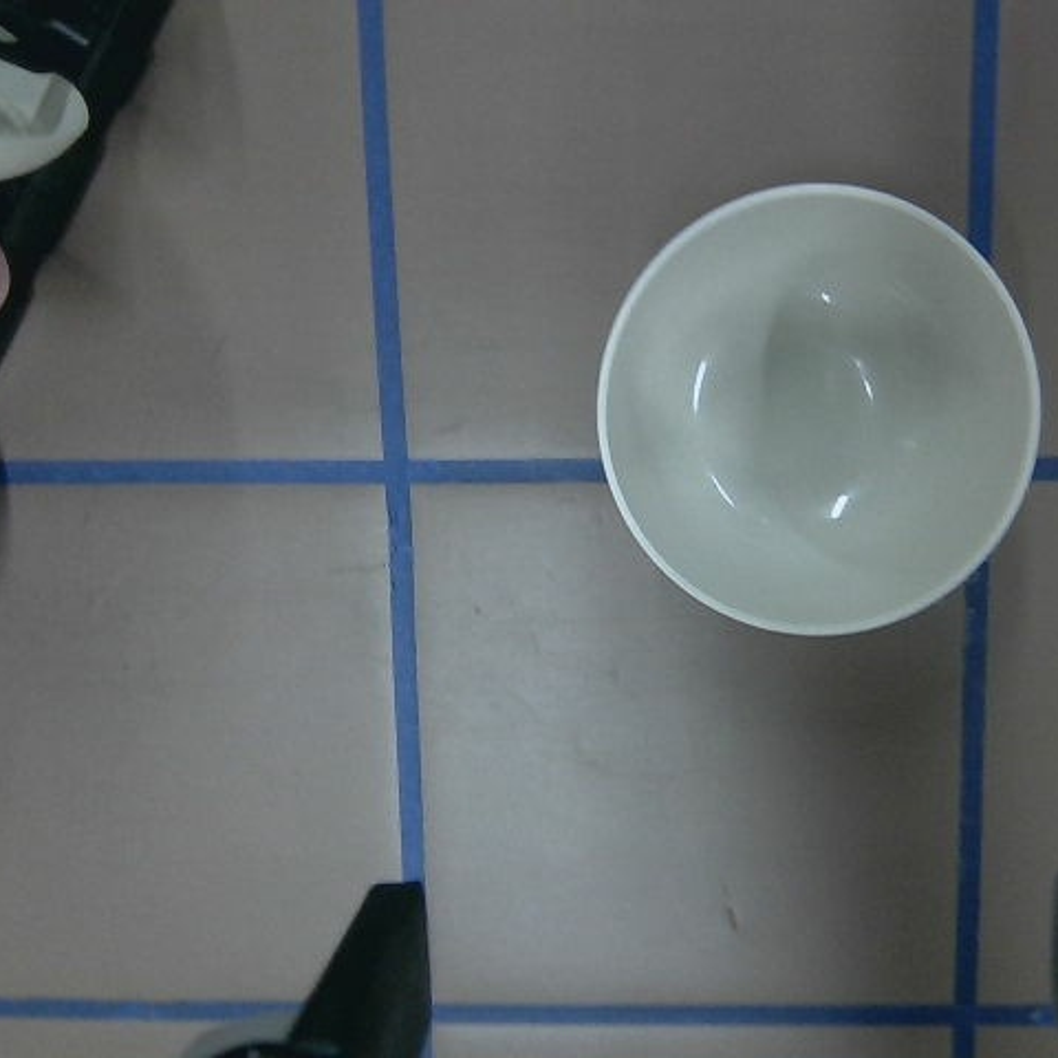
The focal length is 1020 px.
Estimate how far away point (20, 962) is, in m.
0.453
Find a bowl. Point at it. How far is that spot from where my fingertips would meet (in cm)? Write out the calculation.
Where the fingertips would meet: pixel (733, 899), depth ≈ 16.0 cm
Bowl: pixel (821, 384), depth ≈ 41.5 cm
Ahead = object depth - fingertip depth = 41.5 - 16.0 = 25.5 cm
Right of the fingertips ≈ 5.5 cm
Down from the fingertips ≈ -11.8 cm
Total distance = √(ahead² + right² + down²) = √(25.5² + 5.5² + (-11.8)²) = 28.6 cm
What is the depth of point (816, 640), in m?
0.430
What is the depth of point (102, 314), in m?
0.413
